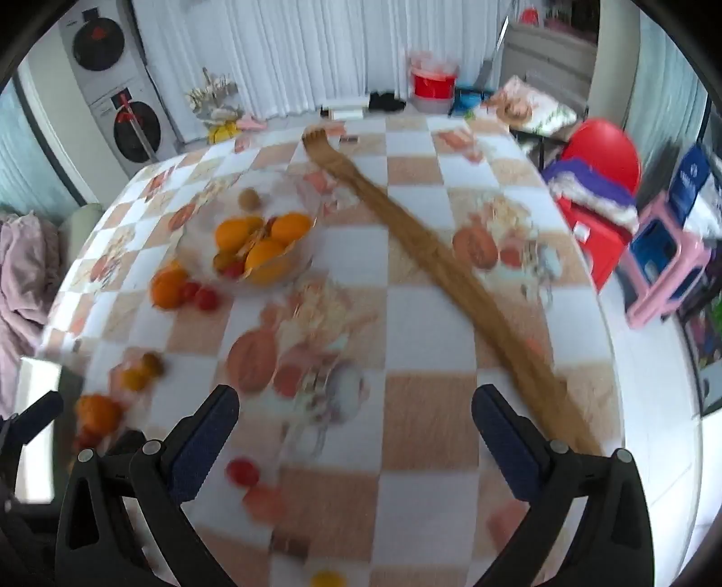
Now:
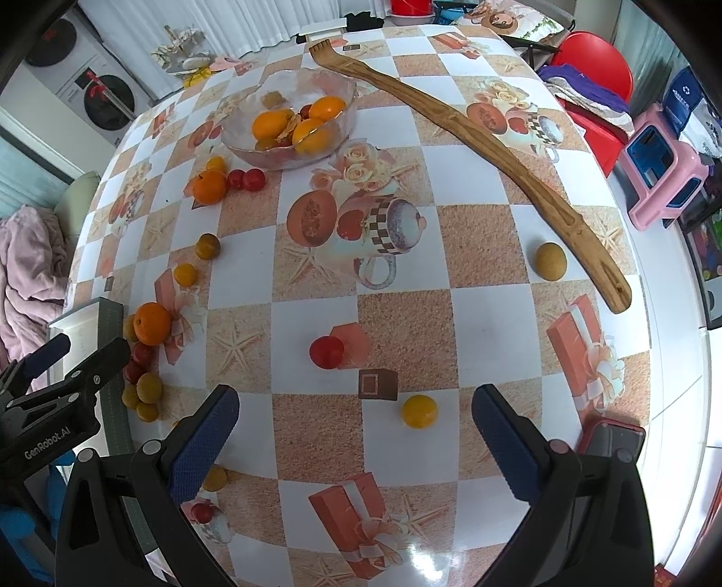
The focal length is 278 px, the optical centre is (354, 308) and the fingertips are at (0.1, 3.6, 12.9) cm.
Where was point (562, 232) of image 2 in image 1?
[534, 407]
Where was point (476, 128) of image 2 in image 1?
[458, 266]
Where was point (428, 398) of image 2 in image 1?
[338, 574]
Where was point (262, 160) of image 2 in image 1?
[216, 280]
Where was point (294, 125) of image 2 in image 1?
[253, 243]
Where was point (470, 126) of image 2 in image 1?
[451, 264]
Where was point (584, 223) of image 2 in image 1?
[565, 393]
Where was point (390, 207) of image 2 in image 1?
[331, 370]
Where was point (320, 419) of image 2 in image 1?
[232, 556]
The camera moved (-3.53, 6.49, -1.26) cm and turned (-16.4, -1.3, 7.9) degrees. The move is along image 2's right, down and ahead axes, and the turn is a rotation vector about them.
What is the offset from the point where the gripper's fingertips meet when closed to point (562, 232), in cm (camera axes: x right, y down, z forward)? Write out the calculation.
Same point in image 1: (534, 407)
Lens distortion: too large to triangulate
Estimated depth ≈ 16.3 cm
Right of the camera ≈ 16.0 cm
Down from the camera ≈ -5.8 cm
Offset = (right, down, depth) - fingertips = (16.0, -5.8, 16.3) - (0.1, 3.6, 12.9) = (15.9, -9.4, 3.4) cm
Would closing now pinch that exact spot? no
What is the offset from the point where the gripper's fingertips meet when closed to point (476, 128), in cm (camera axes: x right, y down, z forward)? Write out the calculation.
Same point in image 1: (458, 266)
Lens distortion: too large to triangulate
Estimated depth ≈ 19.4 cm
Right of the camera ≈ 11.1 cm
Down from the camera ≈ -16.3 cm
Offset = (right, down, depth) - fingertips = (11.1, -16.3, 19.4) - (0.1, 3.6, 12.9) = (11.0, -19.9, 6.5) cm
Would closing now pinch that exact spot? no
